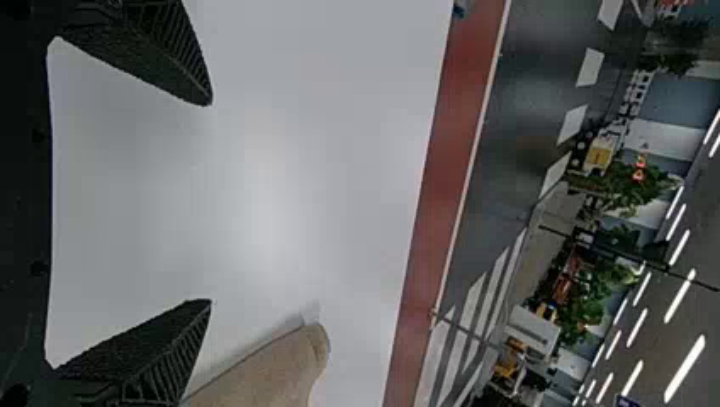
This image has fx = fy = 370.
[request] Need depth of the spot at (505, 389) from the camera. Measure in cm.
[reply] 835.8
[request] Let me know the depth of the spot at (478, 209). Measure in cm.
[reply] 375.8
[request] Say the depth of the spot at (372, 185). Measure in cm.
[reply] 44.1
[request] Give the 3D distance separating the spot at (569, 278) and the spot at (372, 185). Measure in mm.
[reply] 13381
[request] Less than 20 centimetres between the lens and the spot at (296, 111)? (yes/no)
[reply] No.
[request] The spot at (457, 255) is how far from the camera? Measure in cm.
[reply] 372.0
